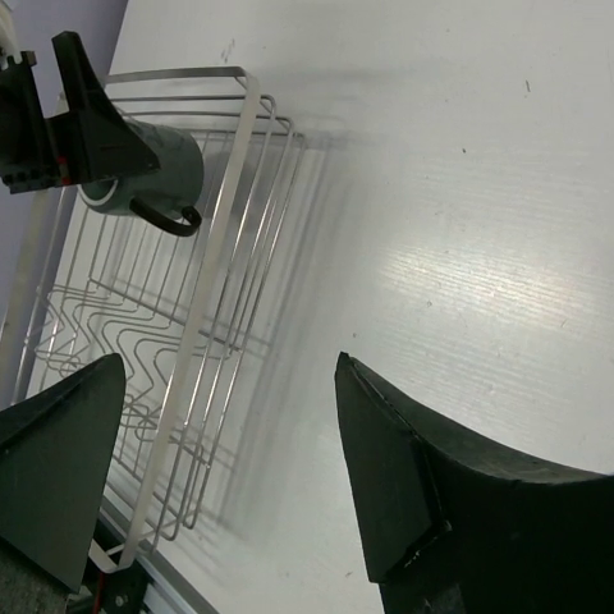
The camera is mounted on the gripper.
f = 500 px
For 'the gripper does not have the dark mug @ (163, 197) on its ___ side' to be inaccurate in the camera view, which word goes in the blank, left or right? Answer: left
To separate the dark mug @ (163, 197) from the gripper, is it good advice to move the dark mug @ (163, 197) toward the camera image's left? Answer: yes
